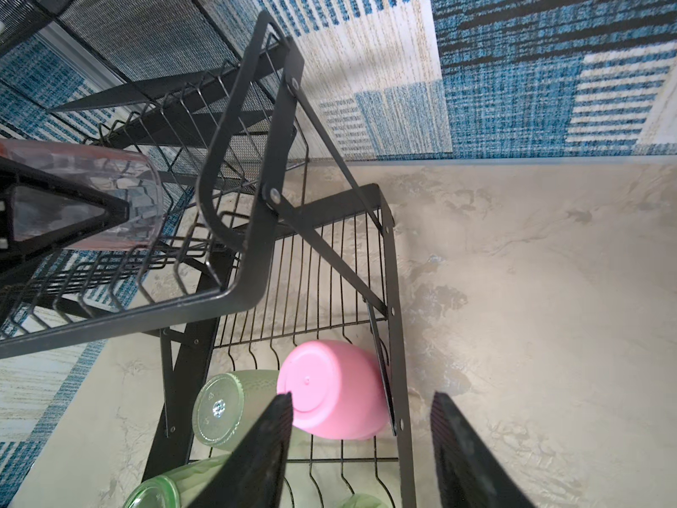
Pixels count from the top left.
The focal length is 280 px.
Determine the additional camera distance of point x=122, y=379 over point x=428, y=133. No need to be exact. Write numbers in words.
eleven centimetres
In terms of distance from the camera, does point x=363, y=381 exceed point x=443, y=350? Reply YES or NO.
NO
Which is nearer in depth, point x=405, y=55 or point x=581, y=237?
point x=581, y=237
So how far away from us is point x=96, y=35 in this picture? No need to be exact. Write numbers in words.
fifty-two centimetres
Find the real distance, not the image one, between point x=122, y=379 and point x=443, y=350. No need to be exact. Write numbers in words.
fifty-four centimetres
